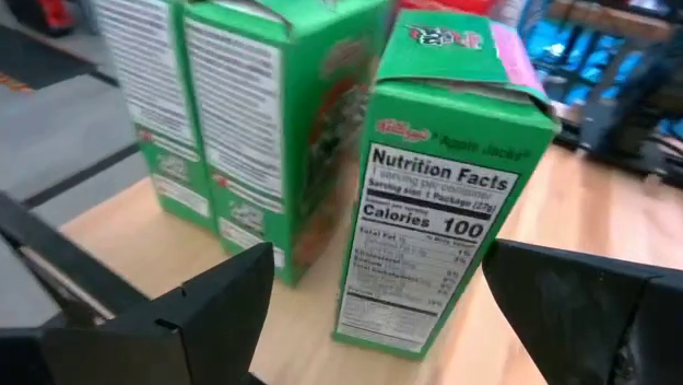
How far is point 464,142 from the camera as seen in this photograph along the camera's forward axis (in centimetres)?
8.0

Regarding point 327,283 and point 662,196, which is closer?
point 327,283

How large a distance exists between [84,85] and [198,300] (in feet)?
8.871

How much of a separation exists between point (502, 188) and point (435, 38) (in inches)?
1.80

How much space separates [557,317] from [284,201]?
0.091 m

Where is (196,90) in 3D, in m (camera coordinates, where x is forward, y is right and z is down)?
(0.130, -0.053, -0.037)

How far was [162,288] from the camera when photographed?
168 mm

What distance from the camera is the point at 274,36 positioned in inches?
3.77

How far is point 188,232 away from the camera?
0.195 meters

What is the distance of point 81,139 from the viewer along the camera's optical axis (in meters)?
1.768

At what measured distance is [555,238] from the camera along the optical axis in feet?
1.442

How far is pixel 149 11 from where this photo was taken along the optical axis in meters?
0.125

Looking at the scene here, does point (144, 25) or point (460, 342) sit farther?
point (460, 342)

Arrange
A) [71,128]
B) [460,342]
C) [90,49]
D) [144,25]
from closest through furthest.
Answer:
[144,25] < [460,342] < [71,128] < [90,49]

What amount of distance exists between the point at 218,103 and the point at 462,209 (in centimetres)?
8.9

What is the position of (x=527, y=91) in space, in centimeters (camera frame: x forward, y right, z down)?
(7.9, 4.2, -2.3)

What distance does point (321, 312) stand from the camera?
0.555 feet

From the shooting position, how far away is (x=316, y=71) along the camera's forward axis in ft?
0.368

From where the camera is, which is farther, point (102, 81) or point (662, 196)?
point (102, 81)

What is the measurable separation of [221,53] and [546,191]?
525 mm

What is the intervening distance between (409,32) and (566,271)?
75 mm

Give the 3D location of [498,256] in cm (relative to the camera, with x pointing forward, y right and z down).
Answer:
(9.6, 4.3, 1.7)

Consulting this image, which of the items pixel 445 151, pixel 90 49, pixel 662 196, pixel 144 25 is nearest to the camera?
pixel 445 151
